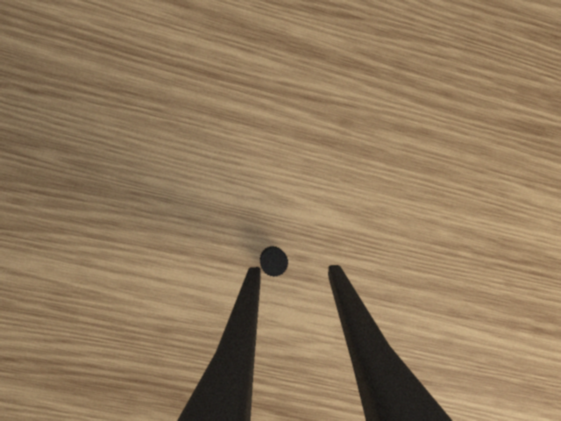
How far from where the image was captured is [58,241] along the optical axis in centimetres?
17.0

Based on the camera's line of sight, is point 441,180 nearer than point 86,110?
No

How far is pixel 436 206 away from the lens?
193mm

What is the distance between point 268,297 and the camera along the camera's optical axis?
0.180 metres

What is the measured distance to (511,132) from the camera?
19.9 centimetres

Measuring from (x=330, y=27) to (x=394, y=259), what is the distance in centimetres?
15.7

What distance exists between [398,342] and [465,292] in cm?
5.7

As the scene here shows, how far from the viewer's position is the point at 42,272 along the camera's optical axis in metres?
0.168

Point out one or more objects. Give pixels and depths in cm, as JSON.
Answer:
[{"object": "cap", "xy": [273, 261], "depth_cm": 16.6}]

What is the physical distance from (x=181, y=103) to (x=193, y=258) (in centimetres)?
9.5

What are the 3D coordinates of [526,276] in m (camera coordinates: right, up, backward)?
(0.168, -0.045, -0.197)

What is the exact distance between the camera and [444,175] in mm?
194

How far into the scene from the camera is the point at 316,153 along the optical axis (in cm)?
18.6

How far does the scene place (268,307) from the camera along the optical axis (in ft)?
0.592

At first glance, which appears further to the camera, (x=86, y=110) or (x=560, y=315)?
(x=560, y=315)

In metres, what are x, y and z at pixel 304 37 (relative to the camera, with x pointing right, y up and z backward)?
(0.016, 0.112, -0.187)

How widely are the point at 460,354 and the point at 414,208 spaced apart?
102 millimetres

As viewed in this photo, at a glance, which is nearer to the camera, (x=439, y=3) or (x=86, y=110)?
(x=86, y=110)
